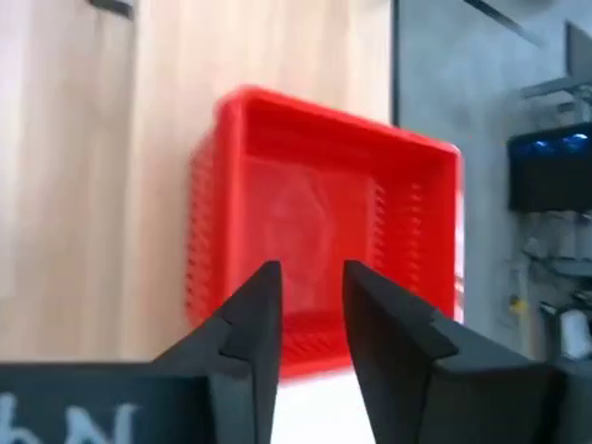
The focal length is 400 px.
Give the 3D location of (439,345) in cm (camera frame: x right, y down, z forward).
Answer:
(2.3, 2.0, 6.5)

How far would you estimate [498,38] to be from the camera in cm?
219.0

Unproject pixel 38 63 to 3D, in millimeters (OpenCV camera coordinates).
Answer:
(-192, -118, 285)

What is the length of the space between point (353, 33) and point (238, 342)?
468mm

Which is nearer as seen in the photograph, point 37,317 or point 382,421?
point 382,421

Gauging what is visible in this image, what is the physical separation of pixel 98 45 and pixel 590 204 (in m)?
2.21

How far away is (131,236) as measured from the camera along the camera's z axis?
0.32 metres

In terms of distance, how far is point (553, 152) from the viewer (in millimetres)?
2017

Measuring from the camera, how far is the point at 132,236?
324 millimetres

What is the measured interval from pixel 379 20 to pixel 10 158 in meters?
0.42

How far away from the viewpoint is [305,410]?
15.52 inches

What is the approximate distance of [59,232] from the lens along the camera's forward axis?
0.953 ft

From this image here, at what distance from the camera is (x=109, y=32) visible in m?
0.32

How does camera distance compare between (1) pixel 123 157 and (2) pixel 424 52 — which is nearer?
(1) pixel 123 157

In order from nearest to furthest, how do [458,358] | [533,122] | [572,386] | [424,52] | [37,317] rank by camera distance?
1. [572,386]
2. [458,358]
3. [37,317]
4. [424,52]
5. [533,122]

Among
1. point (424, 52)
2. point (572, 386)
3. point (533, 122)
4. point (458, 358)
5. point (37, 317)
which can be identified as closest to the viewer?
point (572, 386)

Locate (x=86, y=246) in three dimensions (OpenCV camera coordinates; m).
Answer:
(-0.163, 0.019, 0.302)

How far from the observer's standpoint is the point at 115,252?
1.035 ft

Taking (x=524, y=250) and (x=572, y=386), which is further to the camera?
(x=524, y=250)

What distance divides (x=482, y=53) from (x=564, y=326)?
1414 millimetres

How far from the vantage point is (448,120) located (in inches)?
73.67

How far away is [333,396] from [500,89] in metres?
2.21

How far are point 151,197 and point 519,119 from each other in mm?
2433
